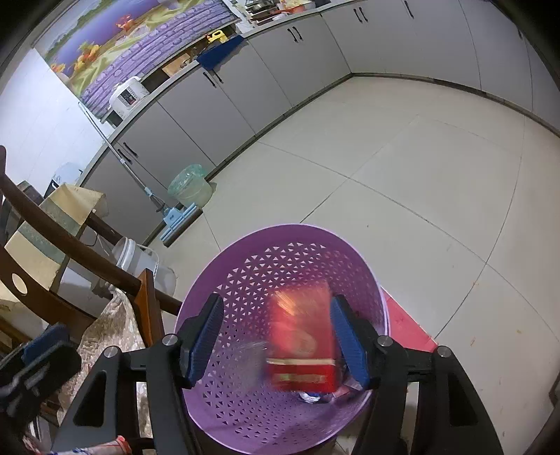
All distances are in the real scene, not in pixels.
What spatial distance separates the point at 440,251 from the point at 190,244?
3.639ft

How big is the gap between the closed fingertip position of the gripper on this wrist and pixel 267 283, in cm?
13.6

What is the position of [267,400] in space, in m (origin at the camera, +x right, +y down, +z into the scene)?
(-0.010, 0.189, 0.203)

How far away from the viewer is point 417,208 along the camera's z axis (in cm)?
56.1

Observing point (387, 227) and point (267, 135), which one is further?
point (267, 135)

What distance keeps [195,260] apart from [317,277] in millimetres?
875

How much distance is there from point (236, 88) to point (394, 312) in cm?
148.8

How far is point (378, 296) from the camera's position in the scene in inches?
5.11

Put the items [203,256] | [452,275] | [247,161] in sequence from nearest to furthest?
1. [452,275]
2. [203,256]
3. [247,161]

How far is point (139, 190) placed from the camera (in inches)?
46.99

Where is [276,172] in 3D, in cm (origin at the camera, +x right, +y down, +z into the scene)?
(0.2, -34.8, 105.2)

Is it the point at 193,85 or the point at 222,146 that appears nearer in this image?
the point at 193,85

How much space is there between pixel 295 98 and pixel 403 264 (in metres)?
1.459

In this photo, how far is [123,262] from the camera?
0.733 meters

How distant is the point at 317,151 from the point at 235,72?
0.816m

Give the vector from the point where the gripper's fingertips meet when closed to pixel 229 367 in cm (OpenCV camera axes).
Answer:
(-5.6, 11.3, 9.0)

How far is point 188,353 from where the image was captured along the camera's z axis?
0.068 meters

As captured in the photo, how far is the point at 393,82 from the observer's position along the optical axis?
1.080m

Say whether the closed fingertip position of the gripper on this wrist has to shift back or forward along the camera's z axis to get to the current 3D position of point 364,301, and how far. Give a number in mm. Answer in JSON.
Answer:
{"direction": "forward", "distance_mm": 43}

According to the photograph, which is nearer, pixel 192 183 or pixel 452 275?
pixel 452 275

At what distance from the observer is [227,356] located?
0.751ft

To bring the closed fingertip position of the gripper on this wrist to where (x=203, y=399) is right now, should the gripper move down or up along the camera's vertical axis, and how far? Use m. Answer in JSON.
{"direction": "down", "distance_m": 0.120}

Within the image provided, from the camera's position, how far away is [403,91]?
964mm

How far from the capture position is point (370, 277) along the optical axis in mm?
141

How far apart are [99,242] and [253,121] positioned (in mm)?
1382

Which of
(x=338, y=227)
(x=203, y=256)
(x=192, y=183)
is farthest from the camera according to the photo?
(x=192, y=183)

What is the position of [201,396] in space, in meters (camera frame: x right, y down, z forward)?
(-0.075, 0.154, 0.163)
